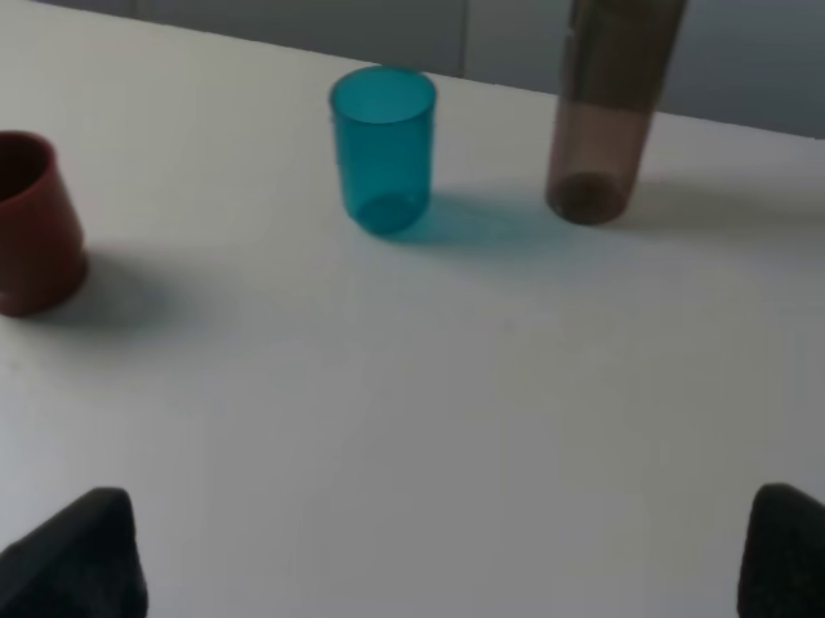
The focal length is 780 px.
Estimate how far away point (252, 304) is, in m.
0.413
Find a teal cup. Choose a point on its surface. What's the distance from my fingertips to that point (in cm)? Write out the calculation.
Where the fingertips would meet: pixel (431, 505), depth: about 12.0 cm
Teal cup: pixel (382, 147), depth: about 40.7 cm
Forward = object depth - fingertip depth = 40.7 - 12.0 = 28.7 cm
Right of the fingertips: about -2.0 cm
Down from the fingertips: about -11.5 cm
Distance = sqrt(forward^2 + right^2 + down^2) = sqrt(28.7^2 + (-2.0)^2 + (-11.5)^2) = 31.0 cm
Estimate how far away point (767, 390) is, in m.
0.375
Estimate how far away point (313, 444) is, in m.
0.355
